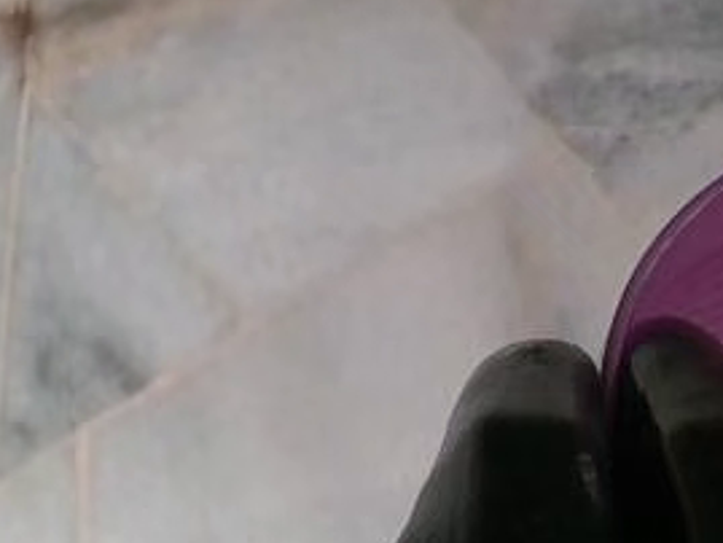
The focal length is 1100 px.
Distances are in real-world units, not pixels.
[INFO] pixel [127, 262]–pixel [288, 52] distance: 7 inches
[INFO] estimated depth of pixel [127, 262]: 30 inches
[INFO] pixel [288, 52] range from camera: 30 inches
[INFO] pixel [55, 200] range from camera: 31 inches
